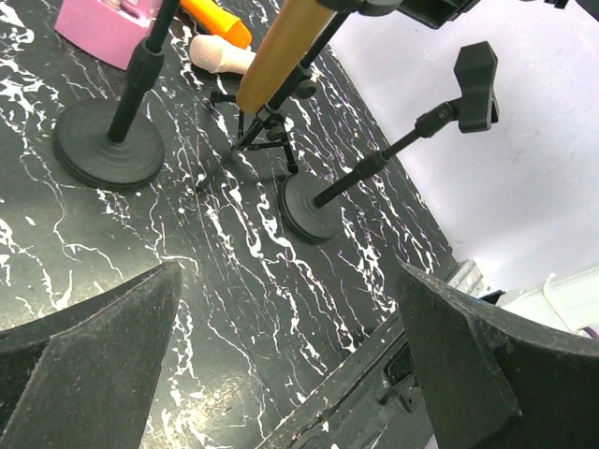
How much more must the gripper move forward for its fingers to be level with the gold microphone near (x=300, y=21)? Reply in plain English. 20.1 cm in the pointing direction.
how far do I still have to push forward to be even with the shock-mount stand near (x=109, y=147)
Reply in plain English. Around 22.1 cm to go.
gripper to the shock-mount stand near (x=109, y=147): go left or go right? Reply in plain English. Confirmed: left.
